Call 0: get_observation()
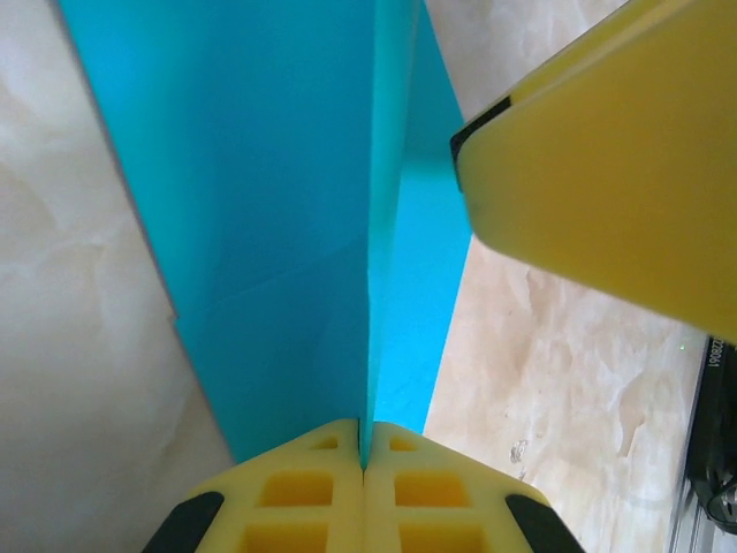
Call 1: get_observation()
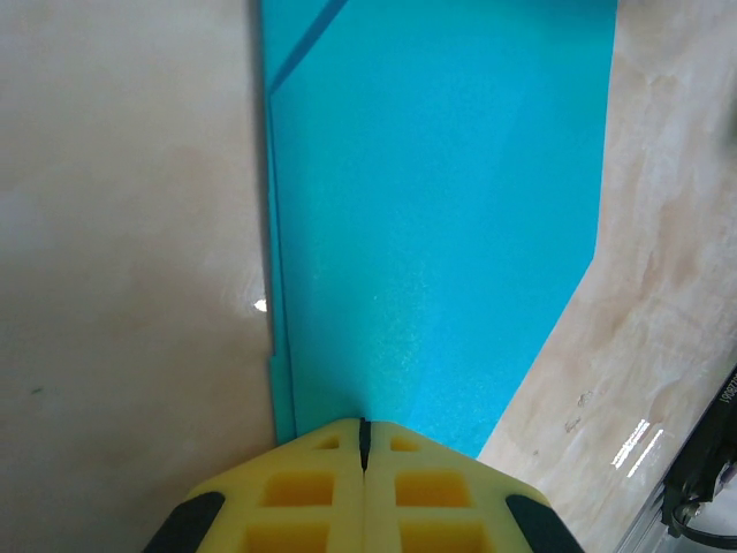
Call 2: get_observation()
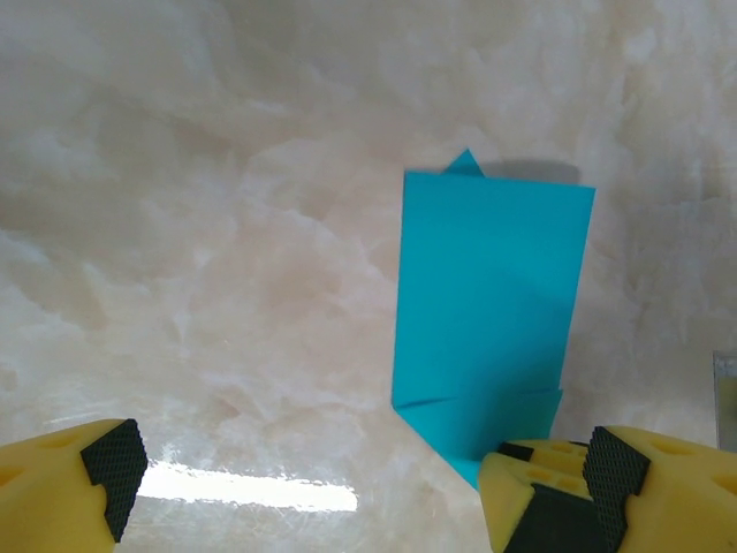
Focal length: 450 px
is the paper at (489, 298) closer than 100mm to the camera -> No
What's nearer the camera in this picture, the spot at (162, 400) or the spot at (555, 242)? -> spot at (162, 400)
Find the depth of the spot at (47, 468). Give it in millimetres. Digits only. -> 70
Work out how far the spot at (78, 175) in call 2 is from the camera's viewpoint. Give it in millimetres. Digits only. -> 133
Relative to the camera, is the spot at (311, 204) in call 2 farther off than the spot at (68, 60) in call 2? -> Yes
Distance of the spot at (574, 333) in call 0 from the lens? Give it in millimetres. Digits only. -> 183
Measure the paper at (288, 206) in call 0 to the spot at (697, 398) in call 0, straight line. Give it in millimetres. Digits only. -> 308
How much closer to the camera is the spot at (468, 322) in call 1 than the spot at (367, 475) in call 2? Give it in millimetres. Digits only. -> 91
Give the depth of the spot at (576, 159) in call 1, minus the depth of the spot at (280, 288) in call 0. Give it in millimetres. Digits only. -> 21
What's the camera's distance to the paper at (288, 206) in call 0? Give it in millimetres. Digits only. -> 99
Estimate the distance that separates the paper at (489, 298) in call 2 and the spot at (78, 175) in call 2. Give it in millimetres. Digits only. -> 166
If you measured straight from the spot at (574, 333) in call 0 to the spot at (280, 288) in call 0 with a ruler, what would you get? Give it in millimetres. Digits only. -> 137
